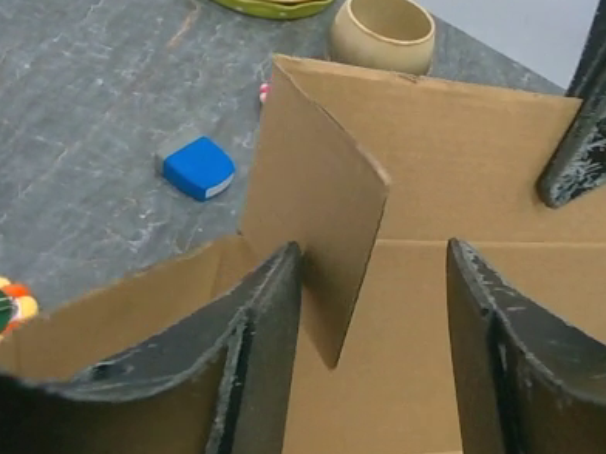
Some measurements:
**To grab the blue eraser, should the operator jog the gripper to the left or right, as seen in the camera image?**
left

**If the gripper visits the blue eraser and then comes home, is the outward part of the trip rightward as seen from the wrist camera?**
no

